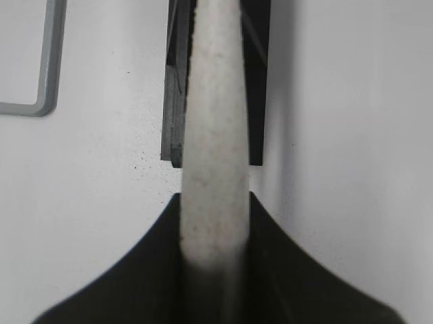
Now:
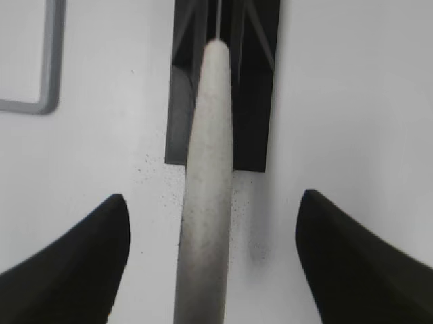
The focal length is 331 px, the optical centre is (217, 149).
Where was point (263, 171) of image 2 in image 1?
[261, 164]
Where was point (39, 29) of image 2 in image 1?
[36, 34]
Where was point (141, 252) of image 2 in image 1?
hidden
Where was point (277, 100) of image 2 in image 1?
[270, 93]
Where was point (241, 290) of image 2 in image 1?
hidden
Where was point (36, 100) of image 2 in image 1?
[34, 102]
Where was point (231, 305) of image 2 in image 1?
hidden
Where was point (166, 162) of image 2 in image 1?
[162, 158]
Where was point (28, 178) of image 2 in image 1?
[26, 180]
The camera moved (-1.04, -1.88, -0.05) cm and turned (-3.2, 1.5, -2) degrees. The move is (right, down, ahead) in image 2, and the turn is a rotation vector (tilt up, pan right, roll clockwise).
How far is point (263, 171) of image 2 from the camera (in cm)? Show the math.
In image 1: (261, 164)
Lens distortion: small
With the camera's turn undone = (261, 164) rotated by (3.2, -1.5, 2) degrees = (252, 147)
Parallax in y = 147 - 171 = -24 px
Pixels from centre = 147 - 149 = -2 px
Depth = (focal length × move down - pixels from centre × move ahead) / parallax = (331 × (-1.88) - (-2) × (-0.05)) / (-24) = (-622.28 - 0.1) / (-24) = -622.38 / (-24) = 25.9 cm
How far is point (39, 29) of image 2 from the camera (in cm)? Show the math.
In image 1: (36, 34)
Lens distortion: small
With the camera's turn undone = (36, 34) rotated by (3.2, -1.5, 2) degrees = (25, 4)
Parallax in y = 4 - 29 = -25 px
Pixels from centre = 4 - 149 = -145 px
Depth = (focal length × move down - pixels from centre × move ahead) / parallax = (331 × (-1.88) - (-145) × (-0.05)) / (-25) = (-622.28 - 7.25) / (-25) = -629.53 / (-25) = 25.2 cm
